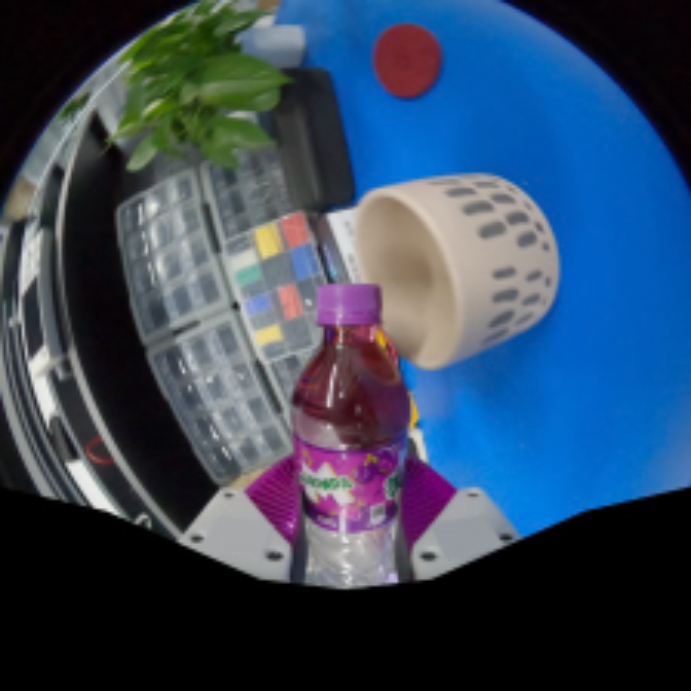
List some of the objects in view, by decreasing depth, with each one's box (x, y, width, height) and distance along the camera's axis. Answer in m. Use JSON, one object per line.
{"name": "clear plastic organizer box", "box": [148, 315, 145, 169], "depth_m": 0.399}
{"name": "clear plastic organizer box", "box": [117, 170, 114, 176], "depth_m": 0.363}
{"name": "black plastic box", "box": [262, 68, 93, 145], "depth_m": 0.228}

